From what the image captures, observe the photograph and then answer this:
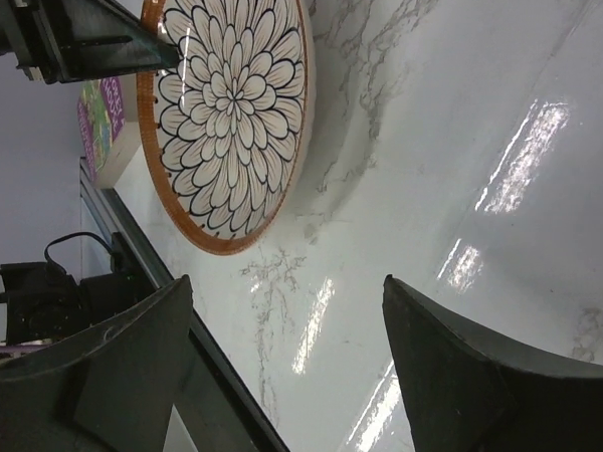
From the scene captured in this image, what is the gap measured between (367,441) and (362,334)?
0.218ft

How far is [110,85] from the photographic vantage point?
422 mm

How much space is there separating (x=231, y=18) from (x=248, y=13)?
1.7 cm

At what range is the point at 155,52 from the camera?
0.30 m

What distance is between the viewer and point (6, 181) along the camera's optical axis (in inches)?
24.65

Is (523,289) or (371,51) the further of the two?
(371,51)

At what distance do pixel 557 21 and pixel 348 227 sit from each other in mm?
125

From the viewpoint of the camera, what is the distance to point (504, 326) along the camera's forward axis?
16.0cm

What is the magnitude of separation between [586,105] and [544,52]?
24 millimetres

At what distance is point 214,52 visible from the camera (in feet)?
0.94

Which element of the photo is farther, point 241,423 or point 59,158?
point 59,158

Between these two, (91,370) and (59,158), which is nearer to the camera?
(91,370)

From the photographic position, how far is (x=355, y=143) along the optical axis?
0.681 ft

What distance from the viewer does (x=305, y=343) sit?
0.860 ft

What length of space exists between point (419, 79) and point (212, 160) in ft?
0.58

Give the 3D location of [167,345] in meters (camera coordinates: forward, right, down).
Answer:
(0.116, -0.040, 0.036)

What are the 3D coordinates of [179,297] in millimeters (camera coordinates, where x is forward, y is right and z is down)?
(129, -41, 24)

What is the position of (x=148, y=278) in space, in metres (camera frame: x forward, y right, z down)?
(0.473, -0.187, 0.065)

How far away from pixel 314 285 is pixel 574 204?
0.484ft

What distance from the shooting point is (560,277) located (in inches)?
5.63

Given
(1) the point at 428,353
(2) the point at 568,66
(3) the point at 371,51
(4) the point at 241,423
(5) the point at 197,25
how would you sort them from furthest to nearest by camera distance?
(4) the point at 241,423, (5) the point at 197,25, (3) the point at 371,51, (2) the point at 568,66, (1) the point at 428,353

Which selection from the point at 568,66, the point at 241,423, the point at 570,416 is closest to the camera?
the point at 570,416

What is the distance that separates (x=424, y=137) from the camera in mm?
177
